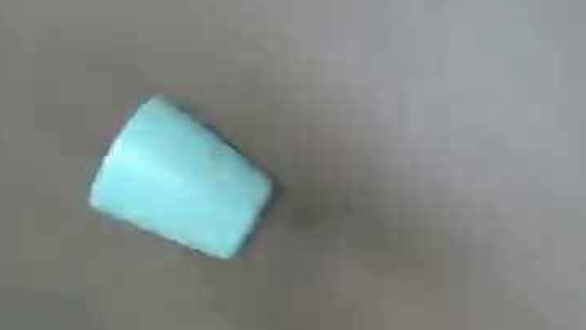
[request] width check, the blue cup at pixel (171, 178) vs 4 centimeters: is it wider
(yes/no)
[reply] yes
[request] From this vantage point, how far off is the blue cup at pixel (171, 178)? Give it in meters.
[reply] 0.345 meters
